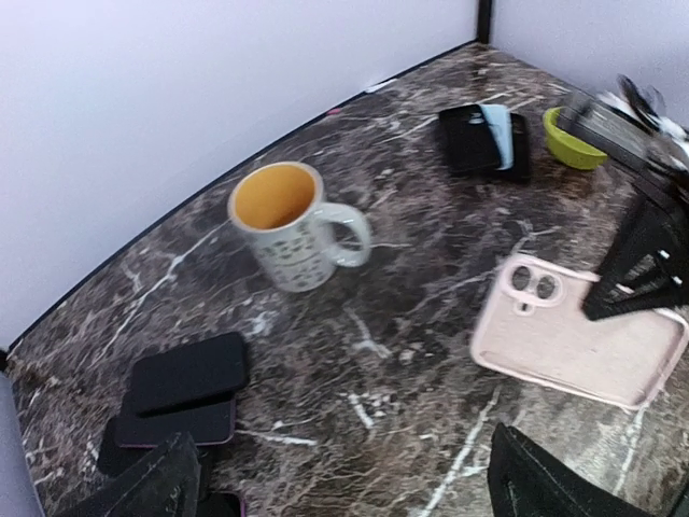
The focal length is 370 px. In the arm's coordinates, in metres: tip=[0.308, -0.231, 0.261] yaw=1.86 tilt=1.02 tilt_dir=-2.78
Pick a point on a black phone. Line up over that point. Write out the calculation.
Black phone: pixel (192, 376)
Going straight down, the gripper lands at: (377, 472)
Offset right in the image ≈ -0.188 m
Offset up in the image ≈ 0.094 m
Image right, in the arm's axes = (cos(yaw), sin(yaw)) = (cos(1.86), sin(1.86)) = (-0.285, 0.958)
Image up, in the arm's axes = (-sin(yaw), cos(yaw)) = (-0.958, -0.285)
Move = offset right * image right + offset up * image up = -0.188 * (-0.285, 0.958) + 0.094 * (-0.958, -0.285) = (-0.036, -0.207) m
Target = tip + move = (0.308, -0.231) + (-0.036, -0.207) = (0.272, -0.438) m
Length of the move = sqrt((-0.036)^2 + (-0.207)^2) = 0.210 m
Lined up already (within 0.02 m)? 0.210 >= 0.02, so no
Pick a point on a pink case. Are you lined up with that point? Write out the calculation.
Pink case: pixel (618, 360)
Going straight down, the gripper lands at: (377, 472)
Offset right in the image ≈ 0.175 m
Offset up in the image ≈ 0.043 m
Image right, in the arm's axes = (cos(yaw), sin(yaw)) = (cos(1.86), sin(1.86)) = (-0.285, 0.958)
Image up, in the arm's axes = (-sin(yaw), cos(yaw)) = (-0.958, -0.285)
Move = offset right * image right + offset up * image up = 0.175 * (-0.285, 0.958) + 0.043 * (-0.958, -0.285) = (-0.091, 0.155) m
Target = tip + move = (0.308, -0.231) + (-0.091, 0.155) = (0.217, -0.076) m
Length of the move = sqrt((-0.091)^2 + 0.155^2) = 0.180 m
Lined up (within 0.02 m)? 0.180 >= 0.02, so no
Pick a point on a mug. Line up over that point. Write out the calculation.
Mug: pixel (278, 209)
Going straight down, the gripper lands at: (377, 472)
Offset right in the image ≈ -0.086 m
Offset up in the image ≈ 0.254 m
Image right, in the arm's axes = (cos(yaw), sin(yaw)) = (cos(1.86), sin(1.86)) = (-0.285, 0.958)
Image up, in the arm's axes = (-sin(yaw), cos(yaw)) = (-0.958, -0.285)
Move = offset right * image right + offset up * image up = -0.086 * (-0.285, 0.958) + 0.254 * (-0.958, -0.285) = (-0.219, -0.155) m
Target = tip + move = (0.308, -0.231) + (-0.219, -0.155) = (0.089, -0.386) m
Length of the move = sqrt((-0.219)^2 + (-0.155)^2) = 0.268 m
Lined up already (within 0.02 m)? 0.268 >= 0.02, so no
